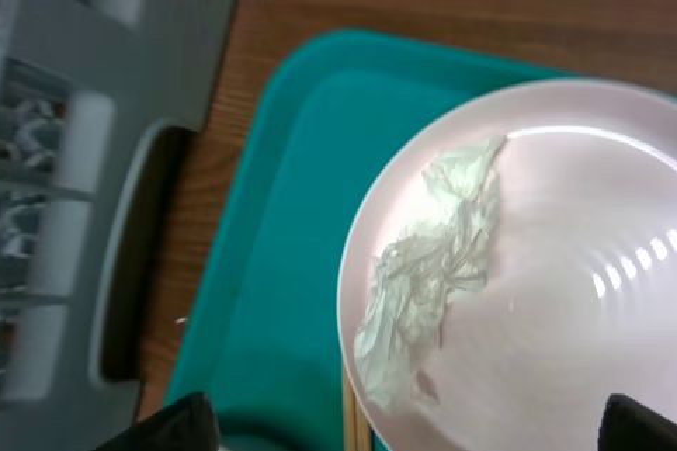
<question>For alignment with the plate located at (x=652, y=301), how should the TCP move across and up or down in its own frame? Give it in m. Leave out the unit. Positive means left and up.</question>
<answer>-0.106, -0.030</answer>
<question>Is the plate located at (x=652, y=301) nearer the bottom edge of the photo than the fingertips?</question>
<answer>no</answer>
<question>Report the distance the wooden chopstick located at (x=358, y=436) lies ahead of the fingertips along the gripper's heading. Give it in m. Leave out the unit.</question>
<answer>0.101</answer>
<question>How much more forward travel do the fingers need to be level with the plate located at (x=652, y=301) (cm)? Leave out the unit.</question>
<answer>9.9</answer>
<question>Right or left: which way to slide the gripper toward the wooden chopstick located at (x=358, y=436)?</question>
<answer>left</answer>
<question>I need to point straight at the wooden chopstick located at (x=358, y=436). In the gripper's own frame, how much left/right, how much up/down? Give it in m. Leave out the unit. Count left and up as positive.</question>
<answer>0.025, -0.112</answer>
